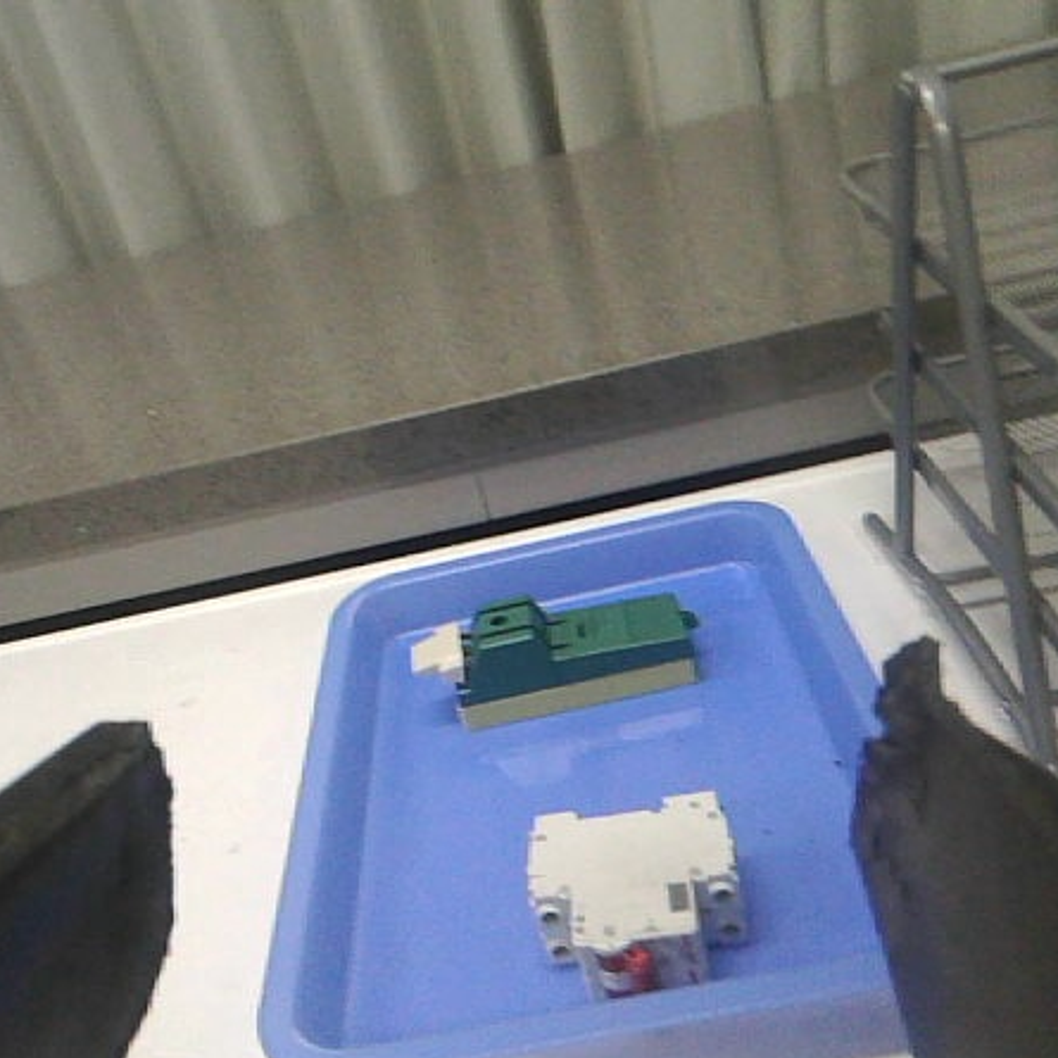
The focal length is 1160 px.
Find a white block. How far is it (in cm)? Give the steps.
Pixel: (640, 888)
Endpoints: (536, 912), (738, 881)
Apparent span = sqrt((738 - 536)^2 + (912 - 881)^2) = 204 px
Physical span ≈ 7.4 cm
Depth = focal length * physical span / apparent span = 1160 * 7.4 / 204 = 42.1 cm
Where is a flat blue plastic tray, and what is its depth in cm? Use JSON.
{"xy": [372, 954], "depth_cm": 47.0}
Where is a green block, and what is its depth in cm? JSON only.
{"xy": [569, 659], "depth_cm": 56.5}
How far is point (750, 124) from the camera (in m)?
1.149
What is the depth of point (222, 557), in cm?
76.5
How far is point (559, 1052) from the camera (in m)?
0.385
